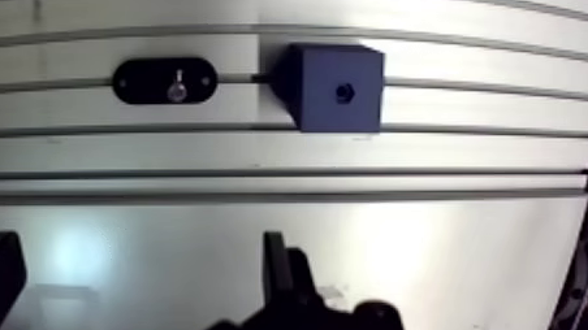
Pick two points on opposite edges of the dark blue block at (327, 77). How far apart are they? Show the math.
Real span ≈ 7.7 cm
Endpoints: (327, 46), (327, 131)
Apparent span = 131 − 46 = 85 px
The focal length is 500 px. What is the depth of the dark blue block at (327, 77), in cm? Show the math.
Depth = focal length × real span / apparent span = 500 × 7.7 / 85 = 45.3 cm
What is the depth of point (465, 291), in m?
0.582
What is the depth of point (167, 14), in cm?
46.6
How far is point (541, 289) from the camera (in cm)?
58.5
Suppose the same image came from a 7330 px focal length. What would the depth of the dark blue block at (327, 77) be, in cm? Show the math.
Depth = focal length × real span / apparent span = 7330 × 7.7 / 85 = 664.0 cm
